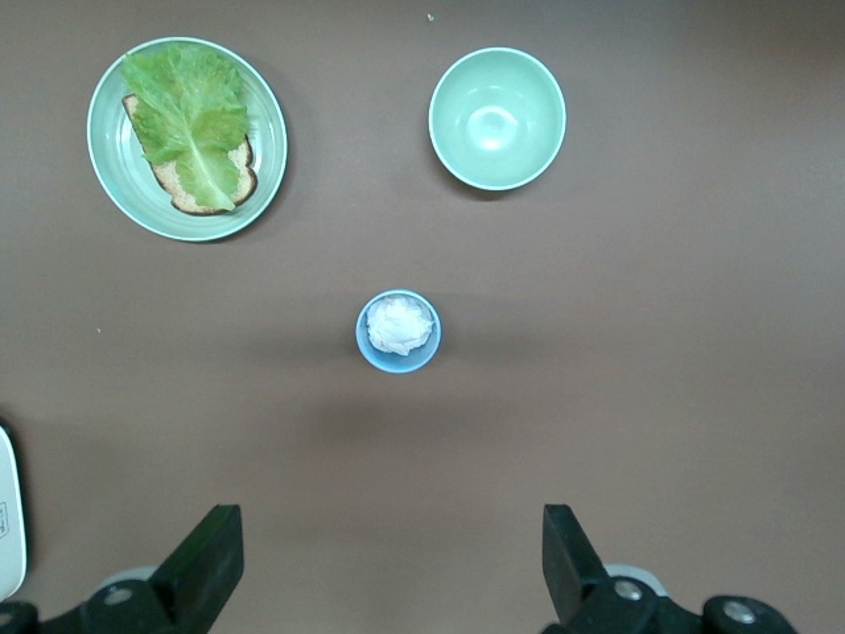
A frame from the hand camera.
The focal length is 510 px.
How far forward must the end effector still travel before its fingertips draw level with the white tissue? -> approximately 35.2 cm
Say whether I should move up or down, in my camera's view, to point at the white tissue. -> up
